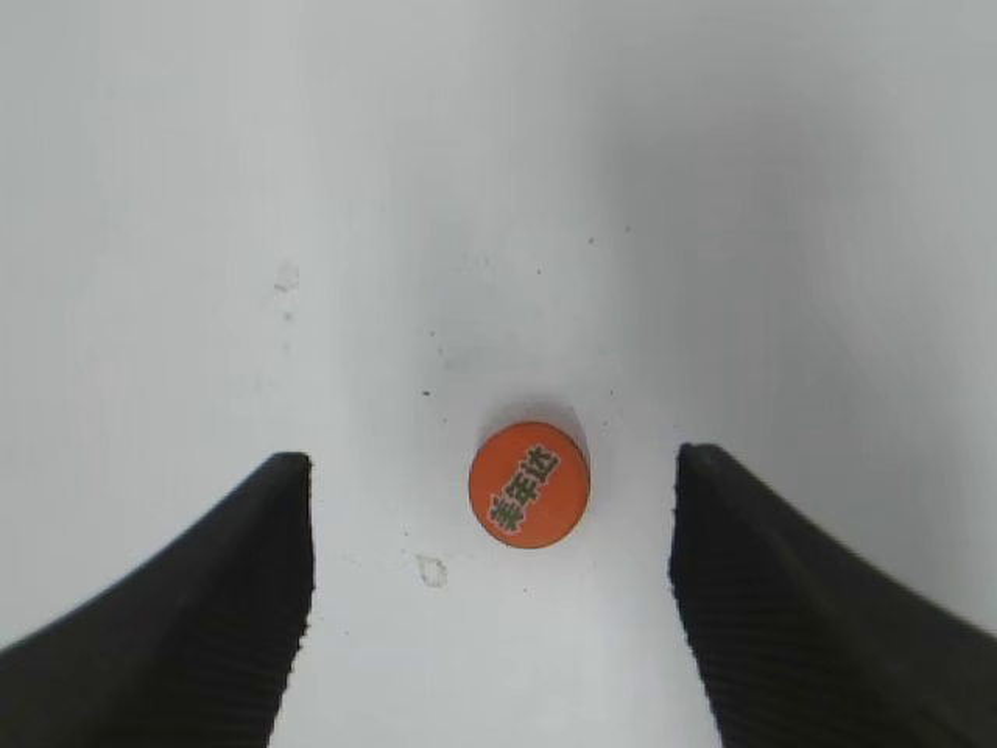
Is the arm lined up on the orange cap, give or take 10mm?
No
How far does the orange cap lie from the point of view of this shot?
172mm
